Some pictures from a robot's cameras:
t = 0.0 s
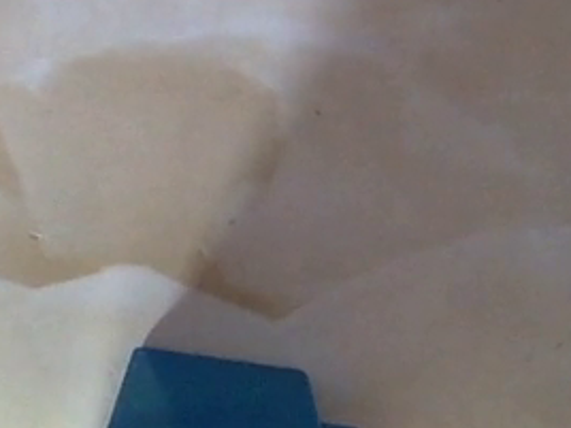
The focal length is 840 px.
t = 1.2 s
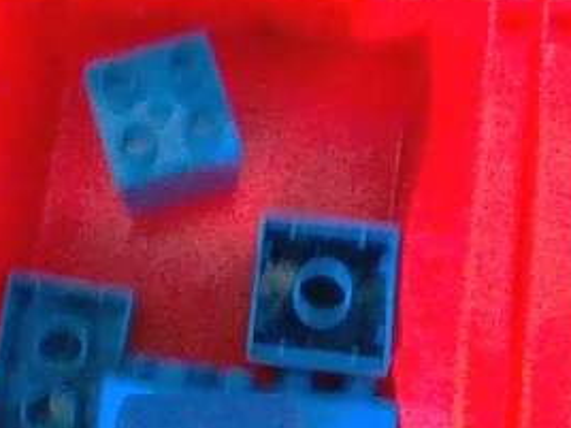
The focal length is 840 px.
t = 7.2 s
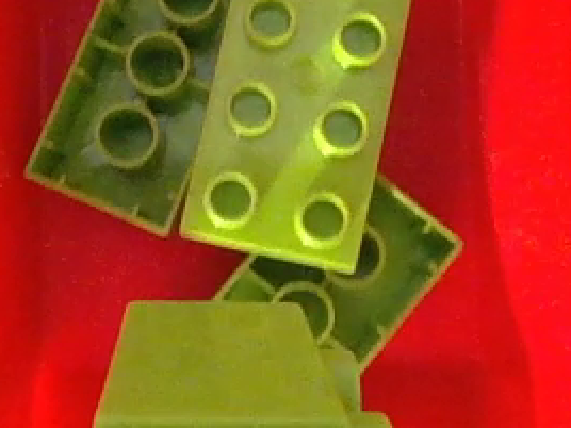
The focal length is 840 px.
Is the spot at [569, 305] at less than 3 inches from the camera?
No.
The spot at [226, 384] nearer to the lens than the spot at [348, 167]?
Yes.
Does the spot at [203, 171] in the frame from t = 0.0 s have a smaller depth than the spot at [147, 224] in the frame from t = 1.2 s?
Yes.
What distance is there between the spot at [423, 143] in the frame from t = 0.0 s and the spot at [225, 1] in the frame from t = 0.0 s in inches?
1
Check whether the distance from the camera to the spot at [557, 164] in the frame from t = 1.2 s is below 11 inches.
Yes.
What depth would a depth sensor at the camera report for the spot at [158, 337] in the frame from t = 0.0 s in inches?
4
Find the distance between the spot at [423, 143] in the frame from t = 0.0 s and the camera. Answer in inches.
4
